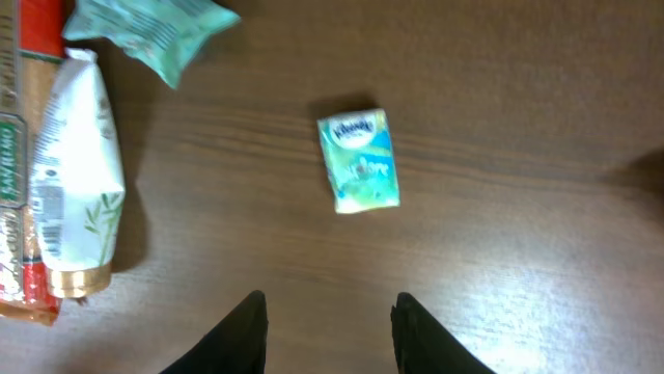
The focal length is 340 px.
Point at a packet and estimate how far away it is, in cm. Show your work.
Pixel: (356, 143)
Endpoints: (351, 114), (367, 209)
Size in the image = sqrt((367 - 351)^2 + (209 - 114)^2) = 96 px
Real size ≈ 7.4 cm
Distance from the camera = focal length * real size / size in the image = 340 * 7.4 / 96 = 26.2 cm
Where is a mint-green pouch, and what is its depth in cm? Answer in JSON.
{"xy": [160, 29], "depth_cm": 25.5}
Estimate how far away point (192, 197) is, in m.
0.31
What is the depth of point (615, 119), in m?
0.26
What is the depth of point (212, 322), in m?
0.33
